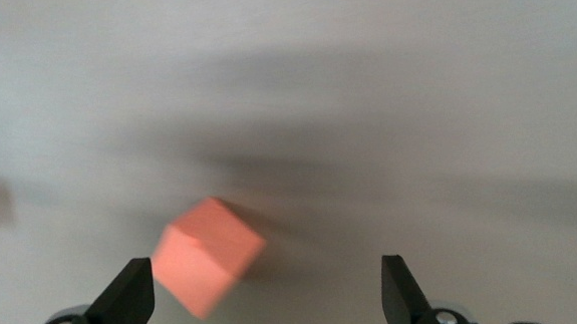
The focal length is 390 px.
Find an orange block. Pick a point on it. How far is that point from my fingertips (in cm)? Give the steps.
Where the fingertips would meet: at (267, 262), depth ≈ 16.4 cm
Orange block: at (207, 249), depth ≈ 29.7 cm
Ahead = object depth − fingertip depth = 29.7 − 16.4 = 13.3 cm
Right of the fingertips ≈ -5.5 cm
Down from the fingertips ≈ 3.9 cm
Straight-line distance = √(ahead² + right² + down²) = √(13.3² + (-5.5)² + 3.9²) = 14.9 cm
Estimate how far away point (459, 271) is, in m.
0.28
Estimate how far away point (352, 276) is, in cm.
32.1
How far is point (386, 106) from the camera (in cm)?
28.0
